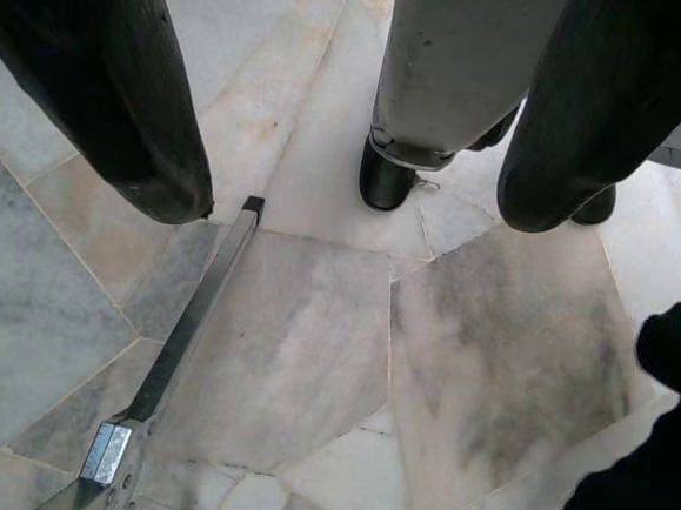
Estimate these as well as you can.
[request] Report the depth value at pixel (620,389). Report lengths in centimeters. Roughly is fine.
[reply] Looks like 63 centimeters.
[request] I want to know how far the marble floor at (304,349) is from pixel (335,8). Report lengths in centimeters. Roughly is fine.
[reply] About 46 centimeters, straight-line.
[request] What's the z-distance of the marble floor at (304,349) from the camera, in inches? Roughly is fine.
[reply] It's 25 inches away.
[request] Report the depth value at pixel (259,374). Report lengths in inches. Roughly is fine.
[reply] Its depth is about 24 inches.
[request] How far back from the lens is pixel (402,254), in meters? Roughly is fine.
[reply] Pixel (402,254) sits about 0.63 meters away.
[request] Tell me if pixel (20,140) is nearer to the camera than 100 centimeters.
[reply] Yes.
